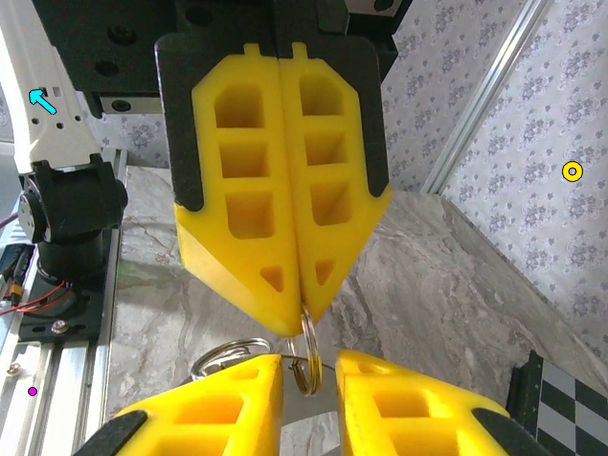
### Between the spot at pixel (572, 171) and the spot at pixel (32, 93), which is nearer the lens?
spot at pixel (32, 93)

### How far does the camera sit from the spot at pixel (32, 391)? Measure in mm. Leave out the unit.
330

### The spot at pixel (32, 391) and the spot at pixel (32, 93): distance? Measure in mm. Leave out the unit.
264

